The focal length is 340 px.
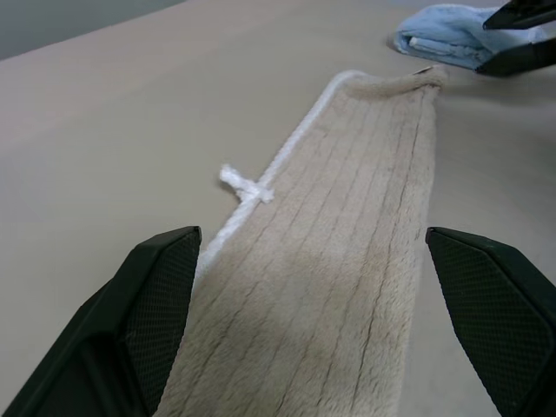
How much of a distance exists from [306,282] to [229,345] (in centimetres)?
4.9

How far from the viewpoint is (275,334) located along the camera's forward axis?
152 mm

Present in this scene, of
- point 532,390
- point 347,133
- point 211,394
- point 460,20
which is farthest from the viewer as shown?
point 460,20

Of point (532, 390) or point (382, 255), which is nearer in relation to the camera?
point (532, 390)

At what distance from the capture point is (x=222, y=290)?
0.167 m

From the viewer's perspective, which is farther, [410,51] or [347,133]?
[410,51]

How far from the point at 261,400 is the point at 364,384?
0.043m

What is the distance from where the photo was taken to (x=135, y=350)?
2.41 inches

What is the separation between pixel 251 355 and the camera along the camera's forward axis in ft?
0.471

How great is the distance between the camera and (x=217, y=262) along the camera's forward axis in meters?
0.179

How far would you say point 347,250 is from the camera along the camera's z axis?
18.9cm

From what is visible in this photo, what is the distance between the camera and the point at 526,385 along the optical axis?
0.062 m

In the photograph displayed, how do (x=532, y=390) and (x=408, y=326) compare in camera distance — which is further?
(x=408, y=326)

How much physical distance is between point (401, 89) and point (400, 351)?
267 mm

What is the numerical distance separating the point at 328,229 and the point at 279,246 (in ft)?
0.104

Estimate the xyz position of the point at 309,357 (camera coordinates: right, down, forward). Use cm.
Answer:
(1.4, 6.3, 14.6)

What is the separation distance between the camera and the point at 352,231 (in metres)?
0.199

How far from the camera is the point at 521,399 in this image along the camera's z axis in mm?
64

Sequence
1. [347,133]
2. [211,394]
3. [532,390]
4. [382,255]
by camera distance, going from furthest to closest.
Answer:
[347,133] > [382,255] > [211,394] > [532,390]

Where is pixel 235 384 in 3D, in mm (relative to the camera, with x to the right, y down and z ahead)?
(-16, 69, 134)

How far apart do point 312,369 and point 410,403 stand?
41 millimetres

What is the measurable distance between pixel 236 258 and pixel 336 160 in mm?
111

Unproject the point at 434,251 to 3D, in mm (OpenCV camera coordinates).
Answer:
(46, 12, 101)
